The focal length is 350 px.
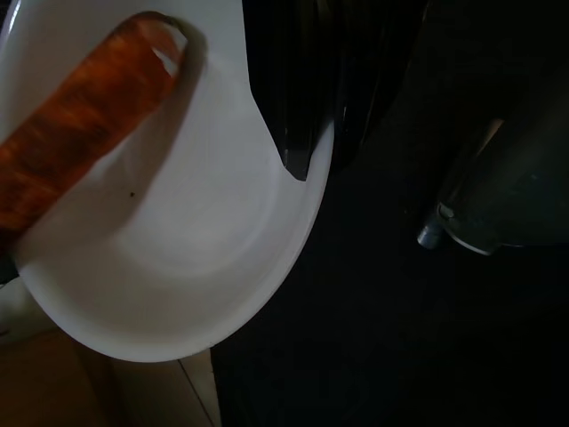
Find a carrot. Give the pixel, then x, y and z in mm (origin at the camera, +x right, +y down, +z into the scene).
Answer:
[84,124], at (-78, -38, 137)

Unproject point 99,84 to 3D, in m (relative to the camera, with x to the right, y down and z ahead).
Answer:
(-0.071, -0.052, 0.134)

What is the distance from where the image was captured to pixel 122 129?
14.5cm

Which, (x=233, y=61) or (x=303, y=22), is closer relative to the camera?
(x=303, y=22)

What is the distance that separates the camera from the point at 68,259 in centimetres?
14.8

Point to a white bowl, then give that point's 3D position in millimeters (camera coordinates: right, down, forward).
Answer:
(204, 268), at (-31, 19, 139)

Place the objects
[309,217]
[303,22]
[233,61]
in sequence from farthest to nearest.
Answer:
1. [233,61]
2. [309,217]
3. [303,22]

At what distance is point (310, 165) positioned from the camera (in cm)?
8.4

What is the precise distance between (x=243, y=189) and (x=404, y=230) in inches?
19.23

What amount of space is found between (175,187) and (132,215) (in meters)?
0.03

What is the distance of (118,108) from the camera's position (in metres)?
0.14

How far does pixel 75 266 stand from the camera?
0.15 metres

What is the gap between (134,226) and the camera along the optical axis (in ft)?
0.53

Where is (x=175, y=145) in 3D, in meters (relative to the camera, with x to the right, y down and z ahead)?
(-0.048, -0.033, 0.154)

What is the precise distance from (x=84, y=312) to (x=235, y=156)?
0.08m

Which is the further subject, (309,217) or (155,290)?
(155,290)

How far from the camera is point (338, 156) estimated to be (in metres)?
0.08

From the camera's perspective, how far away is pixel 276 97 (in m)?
0.07

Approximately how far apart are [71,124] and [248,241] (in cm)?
8.3
